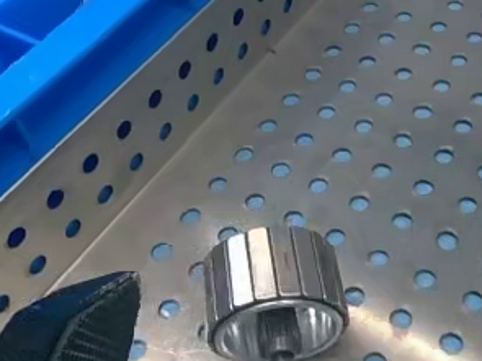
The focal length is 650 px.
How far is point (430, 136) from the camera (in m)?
0.248
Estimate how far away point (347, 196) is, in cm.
23.4
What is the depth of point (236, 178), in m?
0.242
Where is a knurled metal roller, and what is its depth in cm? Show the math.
Position in the image: (296, 296)
Opposite edges: (206, 299), (344, 292)
Size in the image = √((344 - 206)² + (299 - 292)²) = 138 px
Actual size ≈ 3.8 cm
Depth = focal length · actual size / size in the image = 650 · 3.8 / 138 = 17.9 cm
